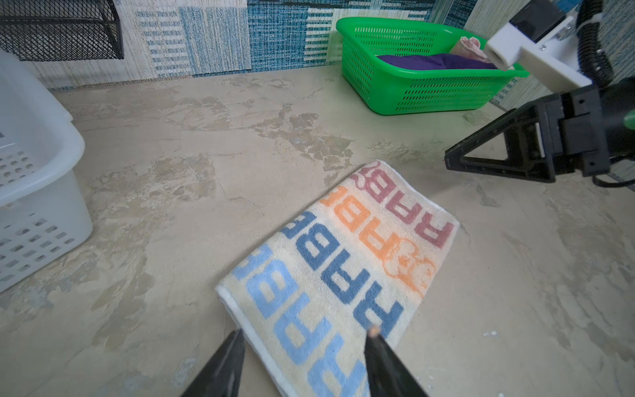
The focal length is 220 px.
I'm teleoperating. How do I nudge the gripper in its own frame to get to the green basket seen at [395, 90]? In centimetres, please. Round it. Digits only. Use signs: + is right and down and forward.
[17, -6, 36]
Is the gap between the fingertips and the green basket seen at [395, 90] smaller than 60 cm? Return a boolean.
true
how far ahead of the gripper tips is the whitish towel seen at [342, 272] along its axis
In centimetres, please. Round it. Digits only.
11
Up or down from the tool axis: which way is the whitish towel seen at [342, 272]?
down
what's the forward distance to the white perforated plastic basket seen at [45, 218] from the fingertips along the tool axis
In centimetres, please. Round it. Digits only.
8
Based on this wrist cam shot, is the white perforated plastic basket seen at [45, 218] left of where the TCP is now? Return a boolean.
true
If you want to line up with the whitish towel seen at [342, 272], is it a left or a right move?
right
